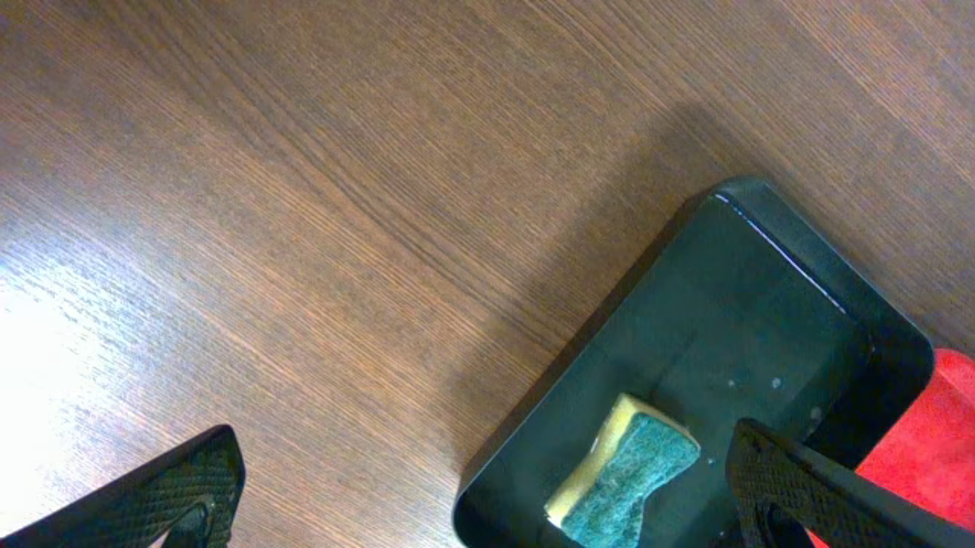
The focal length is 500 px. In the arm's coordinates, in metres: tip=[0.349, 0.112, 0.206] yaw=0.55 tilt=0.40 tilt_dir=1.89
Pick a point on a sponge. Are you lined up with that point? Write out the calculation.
Sponge: at (645, 448)
Where the gripper would land: (455, 304)
Offset right in the picture ≈ 0.115 m
Offset up in the picture ≈ -0.084 m
Picture right, in the arm's axes = (cos(yaw), sin(yaw)) = (cos(0.55), sin(0.55)) = (0.853, 0.523)
Picture up, in the arm's axes = (-sin(yaw), cos(yaw)) = (-0.523, 0.853)
Move = offset right × picture right + offset up × picture up = 0.115 × (0.853, 0.523) + (-0.084) × (-0.523, 0.853) = (0.142, -0.012) m
Goal = tip + move = (0.349, 0.112) + (0.142, -0.012) = (0.491, 0.100) m
Length of the move = √(0.142² + (-0.012)²) = 0.143 m
Lined up (within 0.02 m)? 0.143 ≥ 0.02, so no
